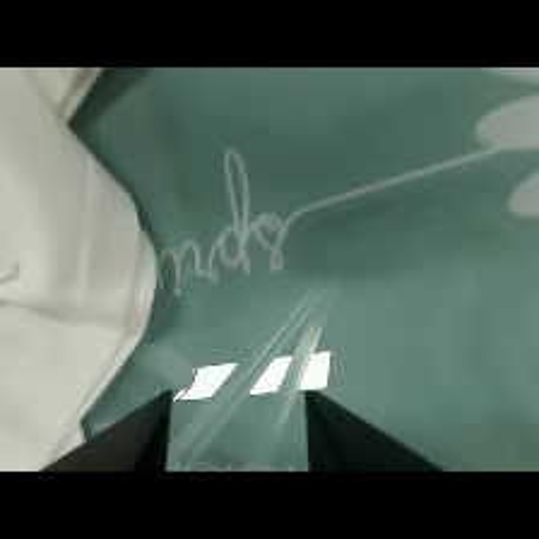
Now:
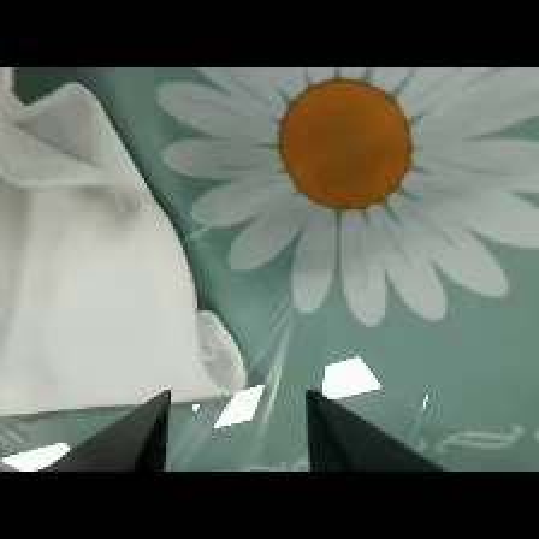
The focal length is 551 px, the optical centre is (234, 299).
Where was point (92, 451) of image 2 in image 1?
on the gripper
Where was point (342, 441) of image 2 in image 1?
on the gripper
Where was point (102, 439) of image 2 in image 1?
on the gripper
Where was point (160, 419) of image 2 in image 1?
on the gripper
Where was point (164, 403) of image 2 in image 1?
on the gripper
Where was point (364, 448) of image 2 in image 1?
on the gripper
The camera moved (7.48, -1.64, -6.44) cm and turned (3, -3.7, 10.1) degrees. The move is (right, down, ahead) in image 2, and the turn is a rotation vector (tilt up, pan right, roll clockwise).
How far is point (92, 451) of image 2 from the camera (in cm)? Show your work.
In image 1: it moves with the camera, so can't triangulate
Depth by eye ≈ 14.1 cm
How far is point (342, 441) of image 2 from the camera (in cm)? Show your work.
In image 1: it moves with the camera, so can't triangulate
Depth by eye ≈ 15.2 cm
